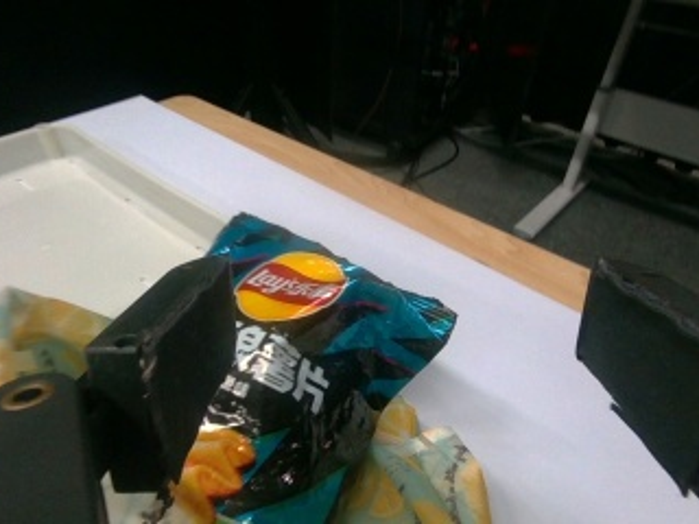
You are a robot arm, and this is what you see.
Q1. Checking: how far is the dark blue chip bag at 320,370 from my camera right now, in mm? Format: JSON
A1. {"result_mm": 239}

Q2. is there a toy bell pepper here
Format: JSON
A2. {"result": false}

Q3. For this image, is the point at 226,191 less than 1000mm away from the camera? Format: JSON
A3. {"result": true}

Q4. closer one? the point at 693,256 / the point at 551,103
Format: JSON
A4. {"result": "point at 693,256"}

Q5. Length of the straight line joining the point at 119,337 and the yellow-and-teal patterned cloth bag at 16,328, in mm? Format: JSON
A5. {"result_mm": 176}

